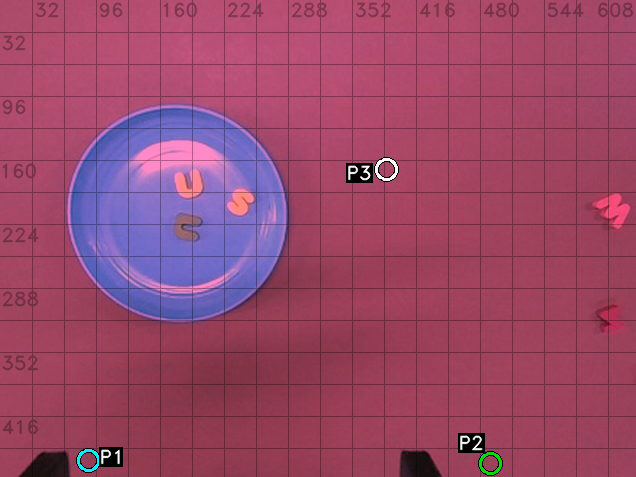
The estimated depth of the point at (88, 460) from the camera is 546 millimeters.
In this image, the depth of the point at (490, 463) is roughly 602 millimeters.
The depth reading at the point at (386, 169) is 543 millimeters.
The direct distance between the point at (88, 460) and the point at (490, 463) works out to 419 millimeters.
